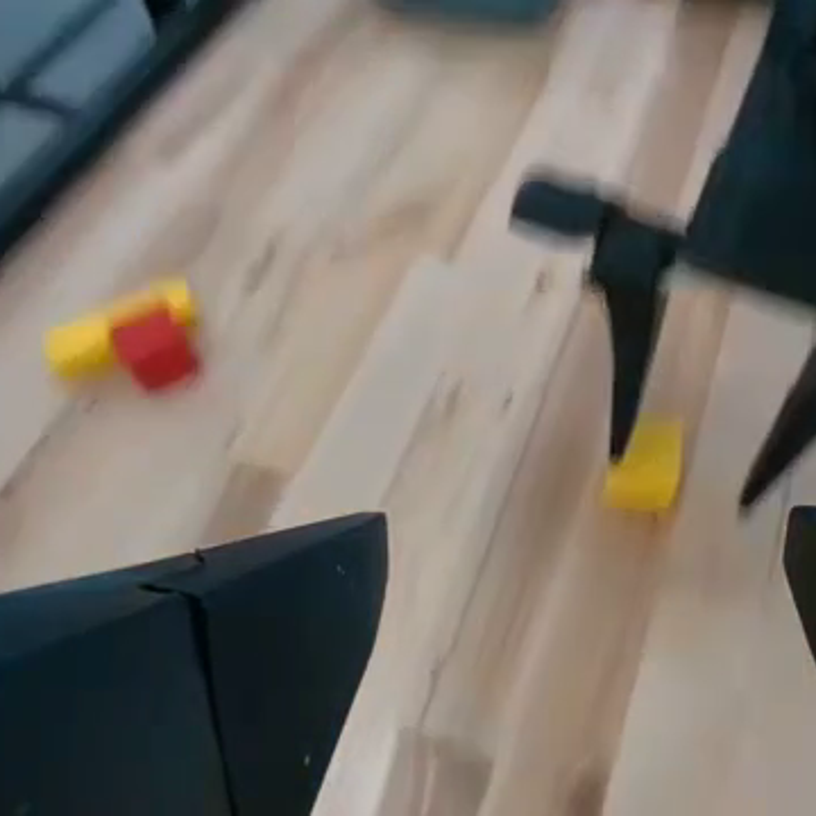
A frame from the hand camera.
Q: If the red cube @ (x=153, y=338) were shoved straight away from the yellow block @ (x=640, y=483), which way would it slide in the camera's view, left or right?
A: left
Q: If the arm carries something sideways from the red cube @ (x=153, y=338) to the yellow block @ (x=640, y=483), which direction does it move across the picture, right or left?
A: right
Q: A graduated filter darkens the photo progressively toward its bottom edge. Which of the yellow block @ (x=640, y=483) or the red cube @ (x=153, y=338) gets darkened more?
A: the yellow block
